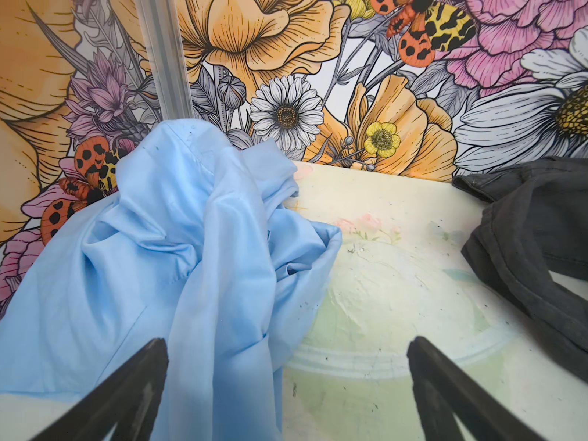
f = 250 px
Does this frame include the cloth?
Yep.

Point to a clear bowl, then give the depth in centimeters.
Clear bowl not found.

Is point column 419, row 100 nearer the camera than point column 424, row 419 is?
Nope.

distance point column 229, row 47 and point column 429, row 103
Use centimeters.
32.1

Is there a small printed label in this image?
Nope.

